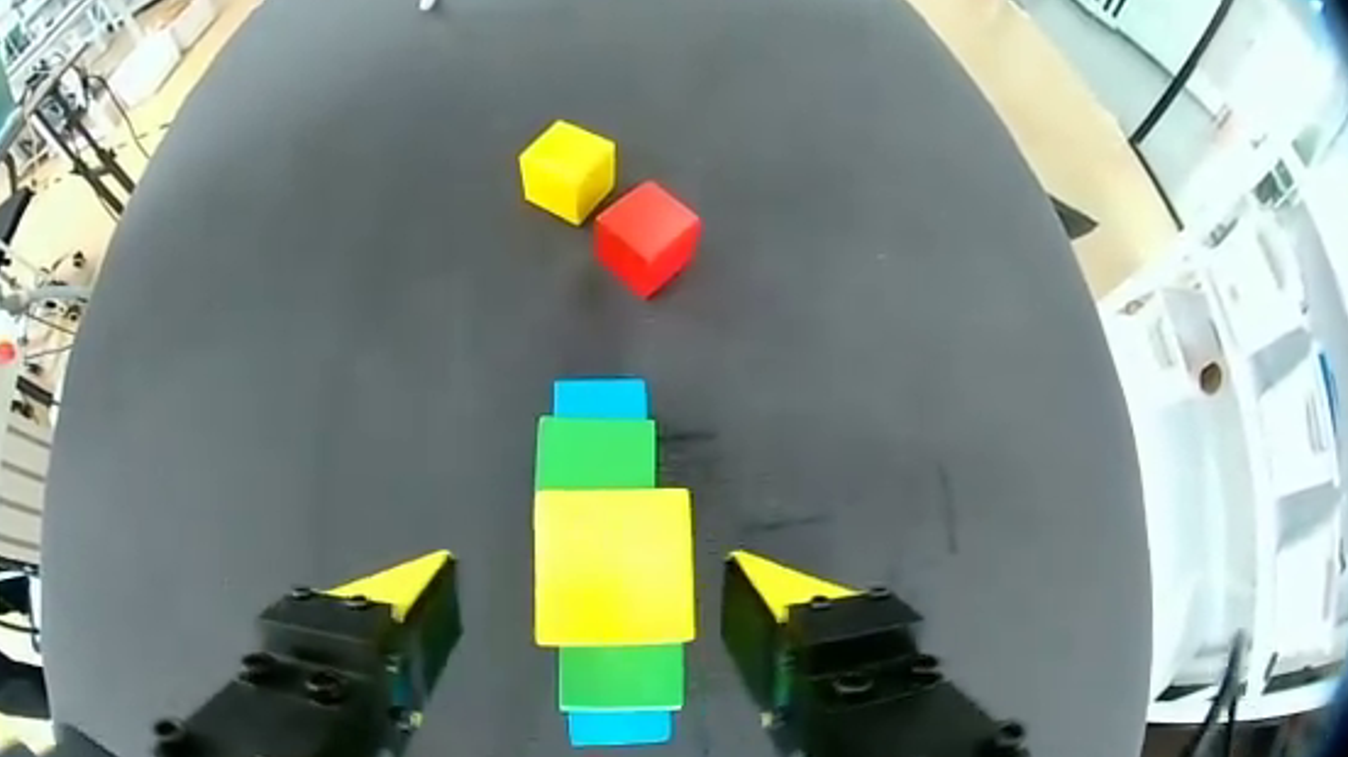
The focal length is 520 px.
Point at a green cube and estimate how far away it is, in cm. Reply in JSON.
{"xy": [584, 452], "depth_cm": 12.7}
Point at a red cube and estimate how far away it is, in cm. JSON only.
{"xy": [645, 235], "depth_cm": 19.0}
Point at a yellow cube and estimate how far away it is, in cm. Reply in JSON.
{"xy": [570, 162], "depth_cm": 20.4}
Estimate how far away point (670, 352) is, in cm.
20.3
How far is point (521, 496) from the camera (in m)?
0.181
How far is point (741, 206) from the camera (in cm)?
23.1
